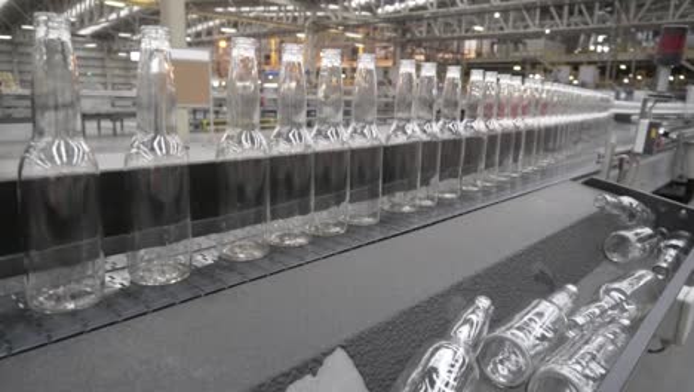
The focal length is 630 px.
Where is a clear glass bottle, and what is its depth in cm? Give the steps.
Pixel: (60, 181)
Edges: (48, 12), (65, 309)
Size in pixels = √((65 − 48)² + (309 − 12)²) = 297 px
Physical size ≈ 23.0 cm
Depth = focal length × physical size / size in pixels = 630 × 23.0 / 297 = 48.8 cm
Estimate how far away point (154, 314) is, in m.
0.49
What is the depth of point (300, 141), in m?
0.66
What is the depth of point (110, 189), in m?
0.58
